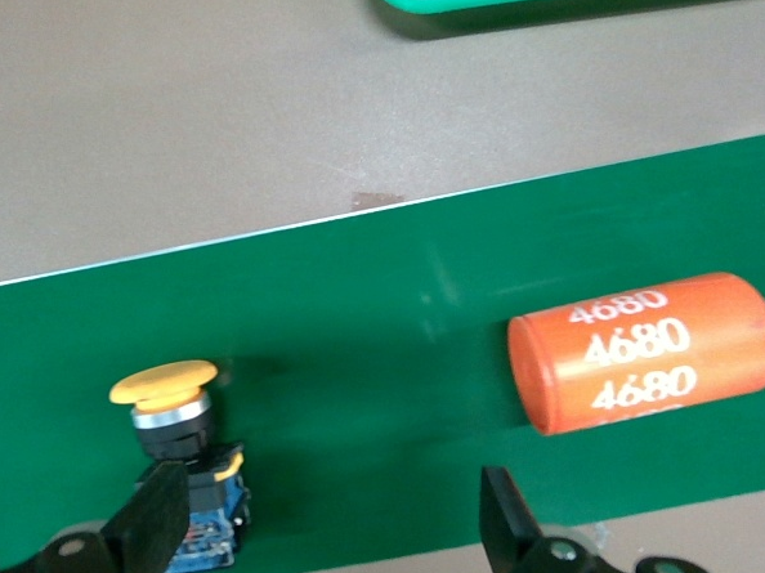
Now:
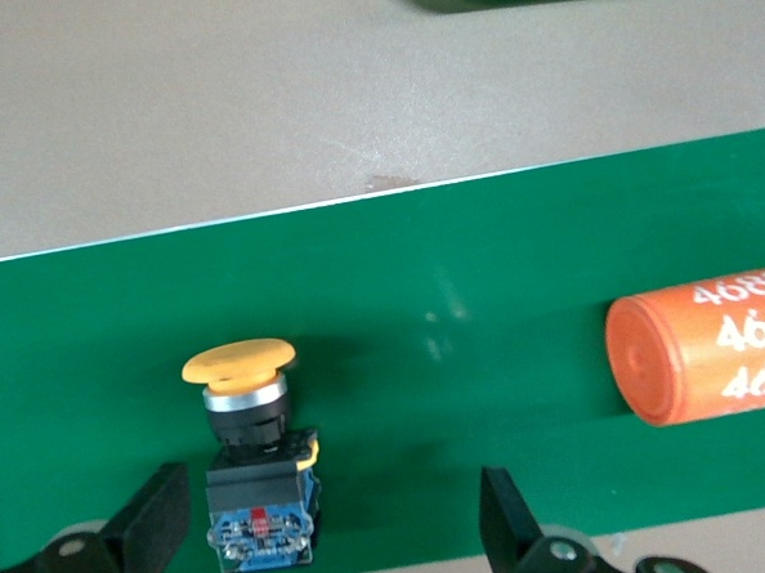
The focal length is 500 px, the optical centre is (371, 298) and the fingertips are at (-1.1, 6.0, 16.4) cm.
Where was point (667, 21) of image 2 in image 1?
[632, 42]
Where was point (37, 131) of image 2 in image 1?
[47, 159]
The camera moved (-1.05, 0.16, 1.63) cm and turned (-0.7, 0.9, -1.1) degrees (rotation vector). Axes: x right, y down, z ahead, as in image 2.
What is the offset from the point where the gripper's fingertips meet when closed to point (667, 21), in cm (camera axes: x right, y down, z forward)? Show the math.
In image 1: (632, 42)
Lens distortion: small
Without the rotation = (632, 42) rotated by (0.7, -0.9, 1.1) degrees = (629, 41)
Parallax in x = 629 − 667 = -38 px
Pixels from centre = 629 − 371 = 258 px
Depth = (focal length × move right − pixels from centre × move ahead) / parallax = (500 × (-1.05) − 258 × 1.63) / (-38) = (-525 − 420.54) / (-38) = -945.54 / (-38) = 24.9 cm
Right of the camera ≈ 14.9 cm
Down from the camera ≈ -14.0 cm
From the fingertips = (right, down, depth) − fingertips = (14.9, -14.0, 24.9) − (-1.1, 6.0, 16.4) = (16.0, -20.0, 8.5) cm
Would closing now pinch that exact spot? no
